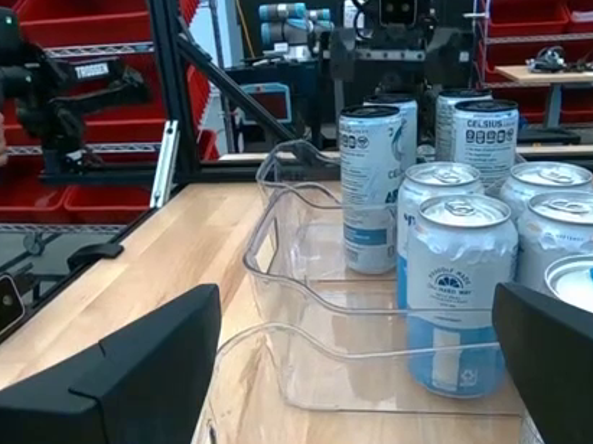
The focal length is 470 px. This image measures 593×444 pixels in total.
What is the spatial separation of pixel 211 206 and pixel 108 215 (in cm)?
146.6

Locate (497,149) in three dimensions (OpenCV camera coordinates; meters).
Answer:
(0.176, -0.064, 0.400)

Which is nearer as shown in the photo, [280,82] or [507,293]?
[507,293]

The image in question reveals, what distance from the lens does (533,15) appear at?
3.337m

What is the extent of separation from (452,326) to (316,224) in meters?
0.334

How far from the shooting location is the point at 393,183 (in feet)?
1.396

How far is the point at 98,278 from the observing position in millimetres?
503

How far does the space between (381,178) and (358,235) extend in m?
0.063

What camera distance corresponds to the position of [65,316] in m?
0.442

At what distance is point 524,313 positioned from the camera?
90 mm

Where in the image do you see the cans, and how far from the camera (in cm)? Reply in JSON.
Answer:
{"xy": [463, 289], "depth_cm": 26.1}

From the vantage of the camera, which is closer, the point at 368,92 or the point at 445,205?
the point at 445,205

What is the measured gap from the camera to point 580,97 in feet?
9.570

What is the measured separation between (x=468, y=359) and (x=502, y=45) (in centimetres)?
363.2

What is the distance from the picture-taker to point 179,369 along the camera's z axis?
0.275 feet

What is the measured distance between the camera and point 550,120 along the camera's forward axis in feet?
9.206

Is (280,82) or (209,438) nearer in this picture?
(209,438)

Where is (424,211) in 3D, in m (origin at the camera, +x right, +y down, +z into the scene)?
(0.079, -0.007, 0.284)
